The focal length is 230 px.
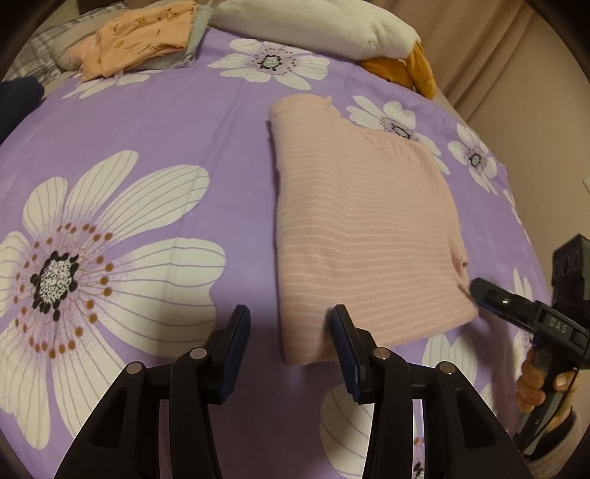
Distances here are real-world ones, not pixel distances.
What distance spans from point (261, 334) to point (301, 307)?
25mm

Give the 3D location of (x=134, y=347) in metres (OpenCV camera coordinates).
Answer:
(-0.079, 0.048, 0.086)

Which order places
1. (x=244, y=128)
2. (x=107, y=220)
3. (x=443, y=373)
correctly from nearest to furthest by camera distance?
(x=443, y=373) → (x=107, y=220) → (x=244, y=128)

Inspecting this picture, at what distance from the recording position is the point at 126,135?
0.158m

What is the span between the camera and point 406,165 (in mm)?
199

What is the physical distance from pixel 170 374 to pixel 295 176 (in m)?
0.138

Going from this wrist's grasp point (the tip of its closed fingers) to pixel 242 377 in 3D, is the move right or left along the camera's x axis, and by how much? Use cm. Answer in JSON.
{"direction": "left", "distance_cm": 2.5}

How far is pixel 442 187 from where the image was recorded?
19.3 centimetres

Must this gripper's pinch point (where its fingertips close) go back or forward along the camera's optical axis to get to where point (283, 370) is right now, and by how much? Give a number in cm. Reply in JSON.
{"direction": "back", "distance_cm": 2.6}

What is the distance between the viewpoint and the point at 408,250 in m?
0.146

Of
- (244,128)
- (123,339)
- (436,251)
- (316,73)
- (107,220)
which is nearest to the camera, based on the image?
(123,339)

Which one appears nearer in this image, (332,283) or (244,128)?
(332,283)

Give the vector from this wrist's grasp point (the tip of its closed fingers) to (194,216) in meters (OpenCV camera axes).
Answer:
(-0.062, -0.058, 0.003)

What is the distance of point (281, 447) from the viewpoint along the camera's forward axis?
0.081 m

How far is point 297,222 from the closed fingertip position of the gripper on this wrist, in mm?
53

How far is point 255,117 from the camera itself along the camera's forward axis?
0.709 feet

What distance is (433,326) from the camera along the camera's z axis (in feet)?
0.410

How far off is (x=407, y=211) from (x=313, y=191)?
8.1 centimetres

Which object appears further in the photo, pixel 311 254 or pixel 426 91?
pixel 426 91

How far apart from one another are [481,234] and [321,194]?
0.927 feet

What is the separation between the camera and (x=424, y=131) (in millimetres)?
371

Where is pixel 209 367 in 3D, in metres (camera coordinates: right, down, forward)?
(-0.030, 0.041, 0.071)

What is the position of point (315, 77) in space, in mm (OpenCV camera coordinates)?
(44, -339, 340)

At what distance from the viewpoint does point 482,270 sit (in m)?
0.209

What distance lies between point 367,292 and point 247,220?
86 millimetres

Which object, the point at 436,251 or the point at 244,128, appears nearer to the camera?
the point at 436,251

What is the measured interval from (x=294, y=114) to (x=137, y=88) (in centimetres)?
28.1
